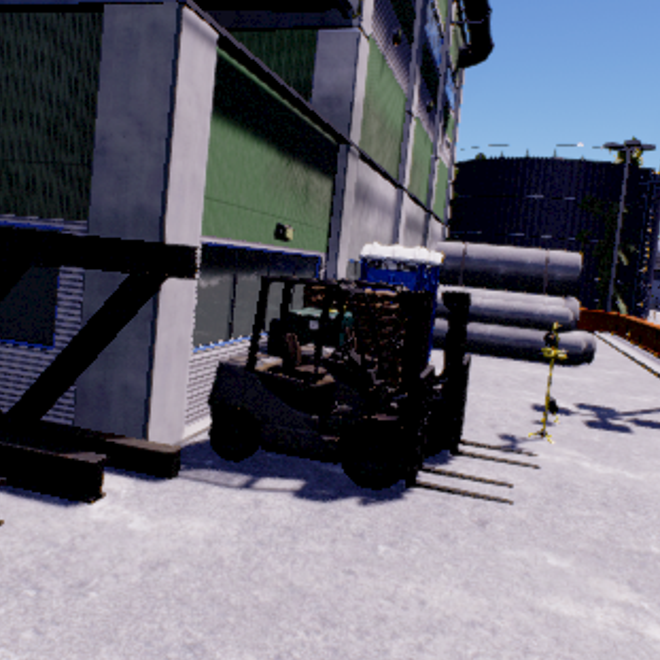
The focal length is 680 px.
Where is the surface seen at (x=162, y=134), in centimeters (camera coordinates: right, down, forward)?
(-185, -215, 727)

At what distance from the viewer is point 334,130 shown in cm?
1345

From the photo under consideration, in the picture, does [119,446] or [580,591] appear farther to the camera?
[119,446]

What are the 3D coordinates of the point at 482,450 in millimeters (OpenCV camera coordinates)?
(2129, 1689, 9794)

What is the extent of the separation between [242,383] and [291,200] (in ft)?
17.0

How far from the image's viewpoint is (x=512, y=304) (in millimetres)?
22042

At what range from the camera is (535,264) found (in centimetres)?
2674

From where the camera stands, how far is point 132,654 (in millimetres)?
4087

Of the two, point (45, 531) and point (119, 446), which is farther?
point (119, 446)

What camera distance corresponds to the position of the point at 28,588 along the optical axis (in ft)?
15.3

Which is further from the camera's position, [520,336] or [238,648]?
[520,336]

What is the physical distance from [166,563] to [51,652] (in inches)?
52.7

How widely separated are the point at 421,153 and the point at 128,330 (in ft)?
70.3

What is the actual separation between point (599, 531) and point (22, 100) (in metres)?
8.07

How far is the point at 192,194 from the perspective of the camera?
7.90m

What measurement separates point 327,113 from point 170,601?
481 inches

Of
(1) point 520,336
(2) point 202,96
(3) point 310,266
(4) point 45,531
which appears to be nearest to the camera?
(4) point 45,531

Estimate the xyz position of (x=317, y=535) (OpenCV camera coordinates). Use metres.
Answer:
(-0.13, 1.83, 6.16)

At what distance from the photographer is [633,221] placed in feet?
181

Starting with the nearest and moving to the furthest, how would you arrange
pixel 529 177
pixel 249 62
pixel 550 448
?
pixel 249 62
pixel 550 448
pixel 529 177

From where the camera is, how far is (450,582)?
5.55 meters

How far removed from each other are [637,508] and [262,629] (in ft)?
17.2

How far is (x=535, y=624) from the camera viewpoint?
16.5 ft
